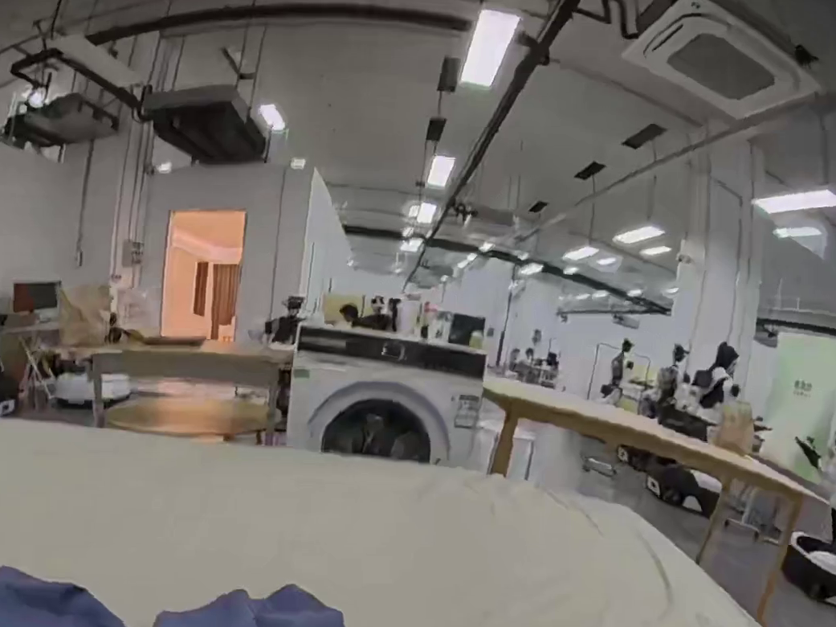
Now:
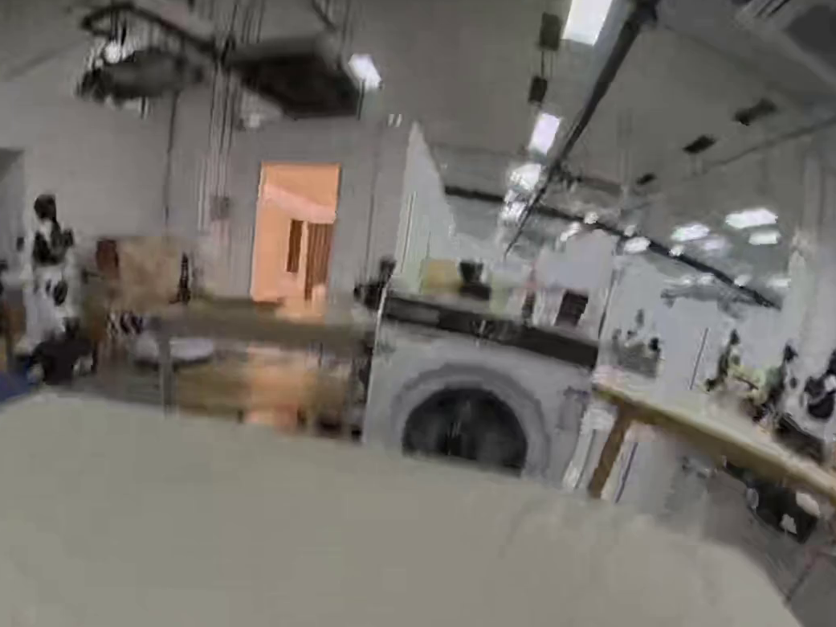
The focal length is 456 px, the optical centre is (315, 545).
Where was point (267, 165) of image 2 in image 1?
[176, 211]
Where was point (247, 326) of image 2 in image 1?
[175, 361]
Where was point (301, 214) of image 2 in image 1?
[208, 256]
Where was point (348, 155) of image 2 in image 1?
[253, 199]
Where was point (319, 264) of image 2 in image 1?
[225, 304]
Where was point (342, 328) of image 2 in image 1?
[262, 358]
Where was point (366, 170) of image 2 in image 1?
[271, 212]
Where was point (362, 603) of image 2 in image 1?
[313, 543]
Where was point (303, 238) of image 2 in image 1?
[210, 279]
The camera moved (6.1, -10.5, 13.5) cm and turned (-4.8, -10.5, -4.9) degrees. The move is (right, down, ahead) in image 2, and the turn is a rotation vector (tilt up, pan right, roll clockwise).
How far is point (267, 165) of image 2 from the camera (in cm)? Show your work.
In image 1: (176, 211)
Lens distortion: too large to triangulate
Estimated depth ≈ 473.8 cm
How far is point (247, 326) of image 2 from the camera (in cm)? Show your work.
In image 1: (175, 361)
Lens distortion: too large to triangulate
Estimated depth ≈ 127.3 cm
